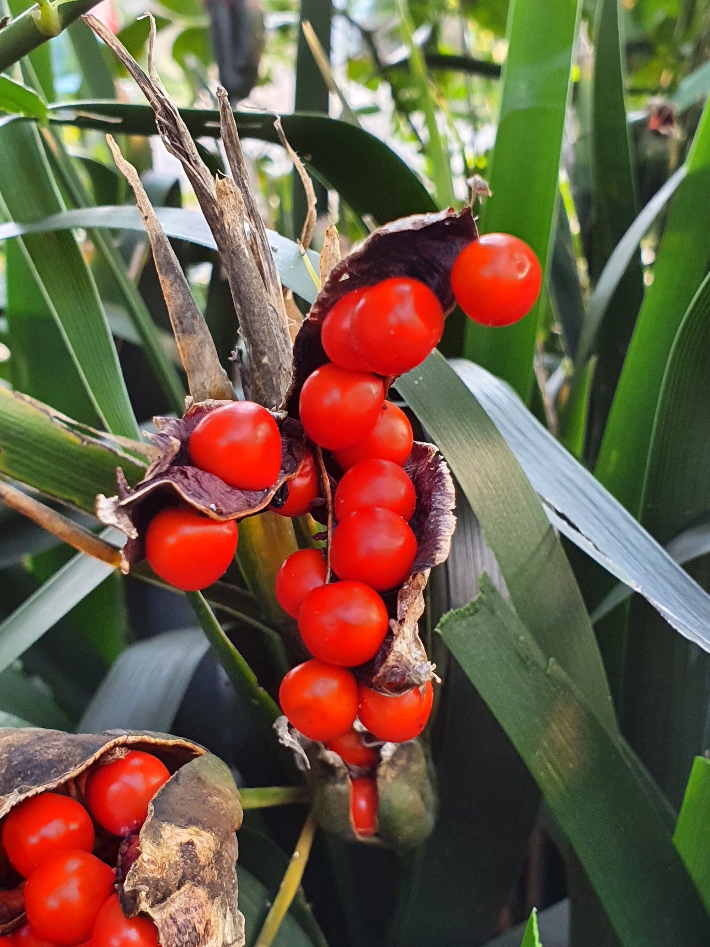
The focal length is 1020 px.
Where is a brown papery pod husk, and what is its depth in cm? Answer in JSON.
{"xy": [191, 479], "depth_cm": 7.9}
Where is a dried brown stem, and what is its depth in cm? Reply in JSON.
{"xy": [178, 299], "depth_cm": 9.2}
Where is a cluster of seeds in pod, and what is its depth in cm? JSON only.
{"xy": [376, 499], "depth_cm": 8.6}
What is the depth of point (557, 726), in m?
0.105
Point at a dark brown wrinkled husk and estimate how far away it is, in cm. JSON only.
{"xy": [430, 552], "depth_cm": 8.5}
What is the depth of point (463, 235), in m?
0.079
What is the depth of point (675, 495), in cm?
13.7
